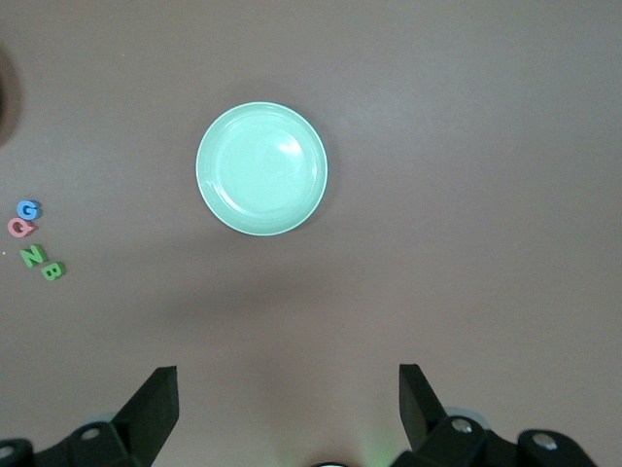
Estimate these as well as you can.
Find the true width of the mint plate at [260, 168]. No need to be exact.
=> I'd say 200mm.
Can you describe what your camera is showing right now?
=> I see a round mint-green plate and a few small colourful letters on a plain greyish surface, with my two black gripper fingers at the bottom edge.
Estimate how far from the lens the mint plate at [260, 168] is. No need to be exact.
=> I'd estimate 588mm.
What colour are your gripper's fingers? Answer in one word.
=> Black
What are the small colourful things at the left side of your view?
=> They are small letter shapes.
